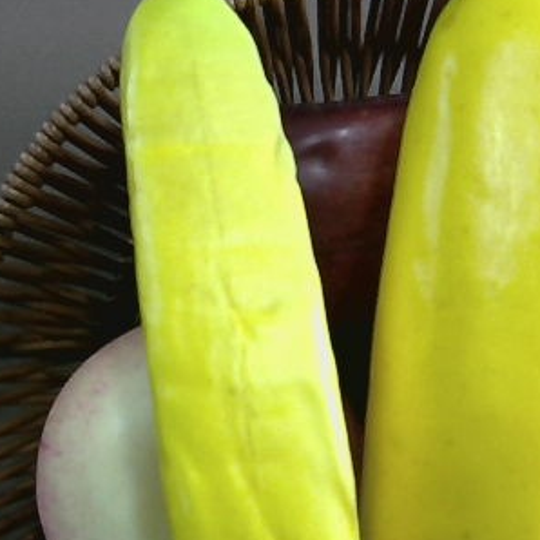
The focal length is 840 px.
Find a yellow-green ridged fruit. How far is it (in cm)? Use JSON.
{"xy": [249, 419], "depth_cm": 14.3}
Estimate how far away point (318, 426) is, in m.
0.14
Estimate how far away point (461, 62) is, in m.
0.16
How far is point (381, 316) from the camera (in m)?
0.16
